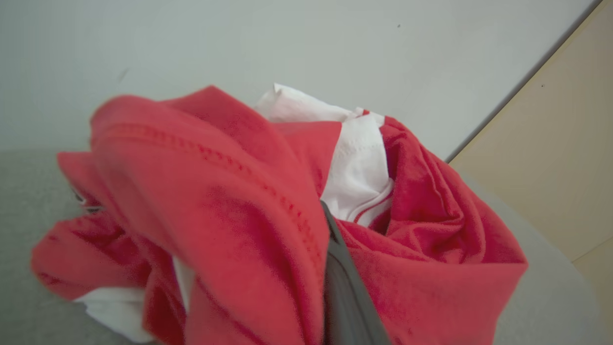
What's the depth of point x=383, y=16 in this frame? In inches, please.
Around 14.0in.
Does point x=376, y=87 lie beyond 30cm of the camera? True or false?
True.
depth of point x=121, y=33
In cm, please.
It's about 22.8cm away.
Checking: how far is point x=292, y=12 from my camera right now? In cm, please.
29.5cm, roughly.
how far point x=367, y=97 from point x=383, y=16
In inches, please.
approx 5.3in
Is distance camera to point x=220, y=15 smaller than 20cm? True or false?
False.
